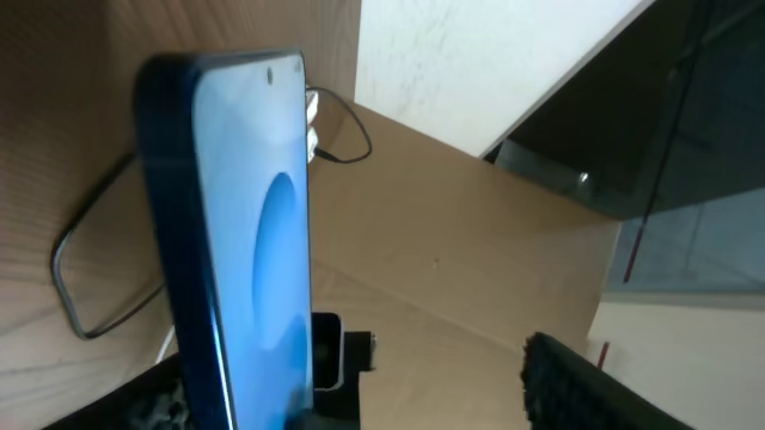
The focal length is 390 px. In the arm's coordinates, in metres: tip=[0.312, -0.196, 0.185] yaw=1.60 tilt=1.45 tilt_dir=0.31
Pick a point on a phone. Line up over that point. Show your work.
Phone: at (250, 239)
Spot straight below the gripper: (267, 304)
Gap right in the image ≈ 0.019 m (measured in the arm's xy plane; from this camera angle, the point appears left of the landing spot)
Gap up in the image ≈ 0.017 m
Image right, in the arm's axes = (cos(yaw), sin(yaw)) = (cos(1.60), sin(1.60)) = (-0.029, 1.000)
Image up, in the arm's axes = (-sin(yaw), cos(yaw)) = (-1.000, -0.029)
Move = gap right × image right + gap up × image up = 0.019 × (-0.029, 1.000) + 0.017 × (-1.000, -0.029) = (-0.018, 0.019) m
Goal = tip + move = (0.312, -0.196) + (-0.018, 0.019) = (0.294, -0.177) m
Length of the move = √((-0.018)² + 0.019²) = 0.026 m
Lined up to begin with (within 0.02 m)? 0.026 ≥ 0.02, so no
